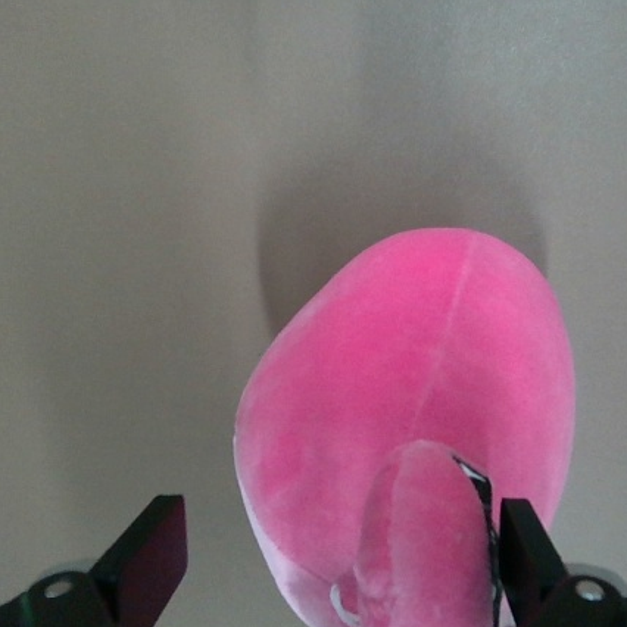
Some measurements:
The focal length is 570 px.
Straight-line range from the fingertips to the pink toy at 405,374: 50 mm.
